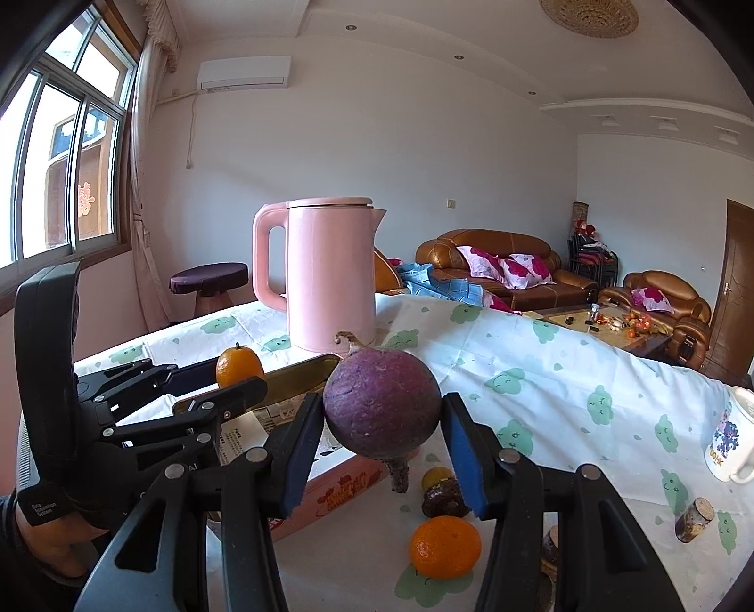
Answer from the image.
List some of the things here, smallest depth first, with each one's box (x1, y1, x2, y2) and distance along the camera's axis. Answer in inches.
- orange tangerine: [410, 515, 482, 580]; 5.2 in
- dark brown mushroom: [421, 478, 470, 518]; 6.8 in
- cardboard box: [270, 448, 388, 541]; 7.4 in
- pink electric kettle: [253, 197, 386, 354]; 14.8 in
- brown leather armchair: [375, 248, 407, 295]; 52.7 in
- pink floral pillow: [483, 290, 521, 314]; 62.5 in
- purple round stool: [169, 263, 249, 318]; 65.7 in
- pink floral pillow: [458, 246, 505, 284]; 91.6 in
- pink floral pillow: [500, 258, 539, 290]; 95.8 in
- brown leather sofa: [416, 229, 598, 311]; 102.9 in
- pink floral pillow: [509, 254, 556, 285]; 105.8 in

